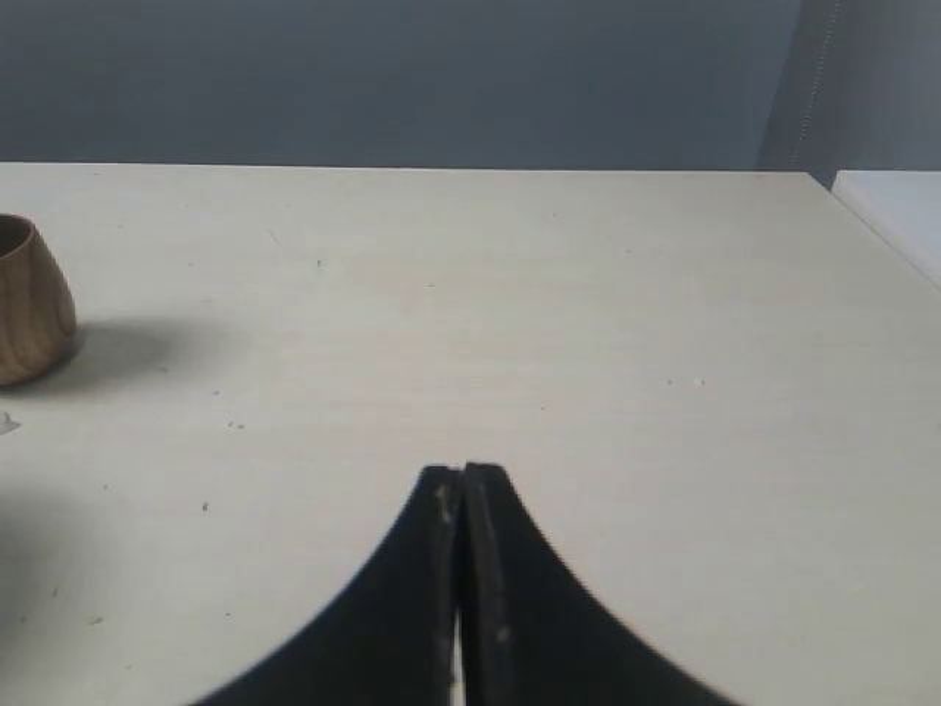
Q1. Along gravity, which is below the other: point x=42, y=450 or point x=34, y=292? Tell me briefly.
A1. It's point x=42, y=450.

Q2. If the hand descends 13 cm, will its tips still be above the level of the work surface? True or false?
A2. true

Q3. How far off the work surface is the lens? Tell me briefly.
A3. It's 26.6 cm up.

